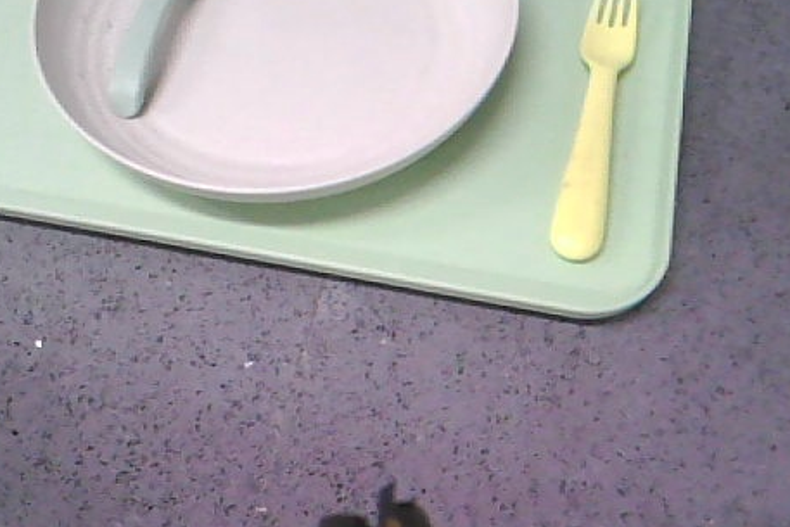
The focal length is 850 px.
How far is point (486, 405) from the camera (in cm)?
33.4
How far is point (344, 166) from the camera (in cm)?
38.7
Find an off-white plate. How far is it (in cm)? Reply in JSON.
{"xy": [324, 66], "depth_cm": 41.4}
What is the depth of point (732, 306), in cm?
35.0
